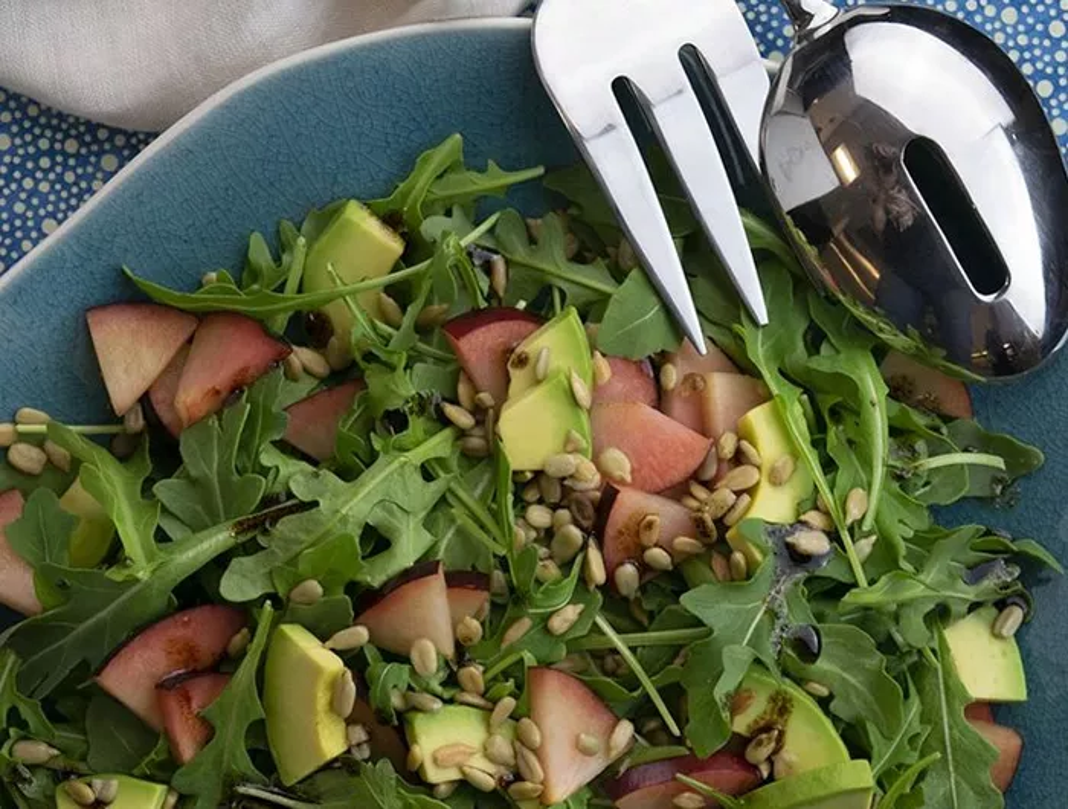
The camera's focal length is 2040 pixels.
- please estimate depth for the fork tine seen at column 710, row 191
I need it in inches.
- I'd estimate 18.8 in.
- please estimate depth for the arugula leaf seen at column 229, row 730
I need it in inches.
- I'd estimate 17.9 in.
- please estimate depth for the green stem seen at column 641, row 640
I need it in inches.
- I'd estimate 18.4 in.
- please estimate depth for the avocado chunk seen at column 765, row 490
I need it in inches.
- I'd estimate 18.5 in.
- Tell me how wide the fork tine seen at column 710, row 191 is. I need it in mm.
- roughly 9 mm
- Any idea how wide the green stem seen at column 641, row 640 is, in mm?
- Somewhere near 3 mm.
